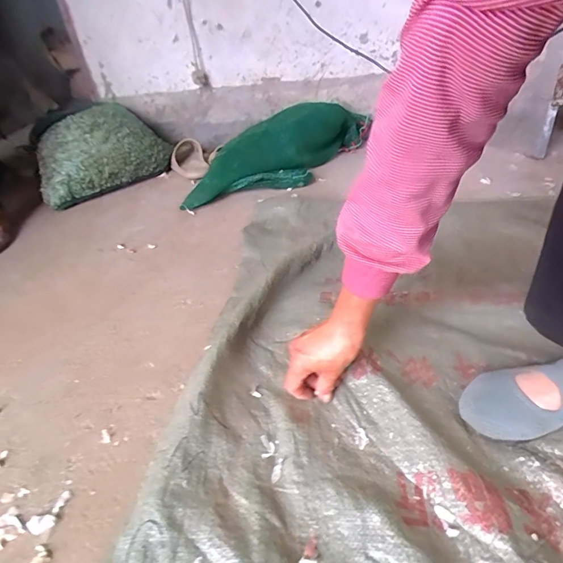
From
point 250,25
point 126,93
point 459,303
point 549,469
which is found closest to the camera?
point 549,469

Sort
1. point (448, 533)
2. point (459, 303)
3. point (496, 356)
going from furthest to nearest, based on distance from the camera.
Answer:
point (459, 303), point (496, 356), point (448, 533)

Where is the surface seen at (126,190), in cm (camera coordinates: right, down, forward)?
(-49.7, -29.0, 120.8)

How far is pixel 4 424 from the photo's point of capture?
52.5 cm

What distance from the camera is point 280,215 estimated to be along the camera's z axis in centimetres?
93.8

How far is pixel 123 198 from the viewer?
1.151m

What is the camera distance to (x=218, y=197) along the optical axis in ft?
3.425

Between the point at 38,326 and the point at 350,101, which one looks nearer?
the point at 38,326

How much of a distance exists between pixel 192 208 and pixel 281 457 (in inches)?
29.17

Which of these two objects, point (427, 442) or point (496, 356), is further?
point (496, 356)

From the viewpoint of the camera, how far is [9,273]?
0.846 m

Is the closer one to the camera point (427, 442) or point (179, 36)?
point (427, 442)

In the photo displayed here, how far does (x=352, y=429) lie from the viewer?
1.548ft

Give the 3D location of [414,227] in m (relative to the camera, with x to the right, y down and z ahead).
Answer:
(0.112, -0.046, 0.319)

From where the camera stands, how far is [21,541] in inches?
16.03

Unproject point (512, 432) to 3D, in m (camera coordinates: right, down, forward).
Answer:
(0.265, 0.173, 0.432)

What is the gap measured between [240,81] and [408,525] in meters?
1.354

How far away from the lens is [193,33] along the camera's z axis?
1251 millimetres

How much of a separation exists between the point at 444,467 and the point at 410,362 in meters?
0.166

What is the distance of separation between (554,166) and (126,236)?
1214 mm

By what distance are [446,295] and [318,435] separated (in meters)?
0.331

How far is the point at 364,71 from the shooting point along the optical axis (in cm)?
129.5

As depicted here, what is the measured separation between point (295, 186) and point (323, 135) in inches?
9.86
